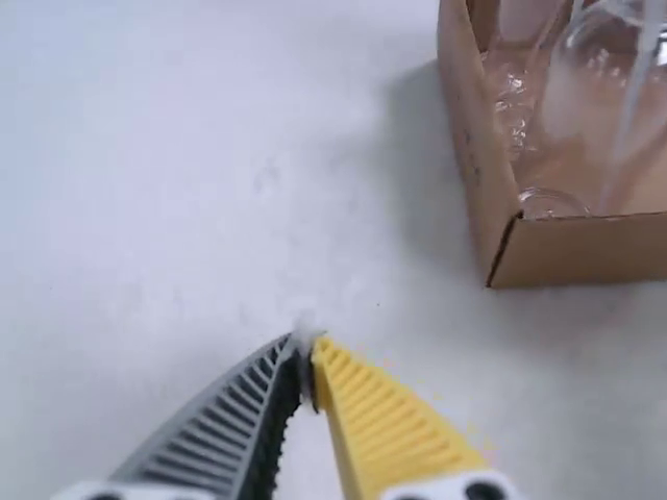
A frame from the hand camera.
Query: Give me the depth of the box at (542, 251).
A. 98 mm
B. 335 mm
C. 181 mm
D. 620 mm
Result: C
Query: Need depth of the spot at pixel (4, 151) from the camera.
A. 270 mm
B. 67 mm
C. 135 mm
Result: A
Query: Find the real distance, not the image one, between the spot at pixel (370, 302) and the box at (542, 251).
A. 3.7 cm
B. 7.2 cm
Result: B
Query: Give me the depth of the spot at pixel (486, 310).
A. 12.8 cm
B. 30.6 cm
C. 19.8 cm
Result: C
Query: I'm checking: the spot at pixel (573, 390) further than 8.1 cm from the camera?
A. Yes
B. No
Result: A
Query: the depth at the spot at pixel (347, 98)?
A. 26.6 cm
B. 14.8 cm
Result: A
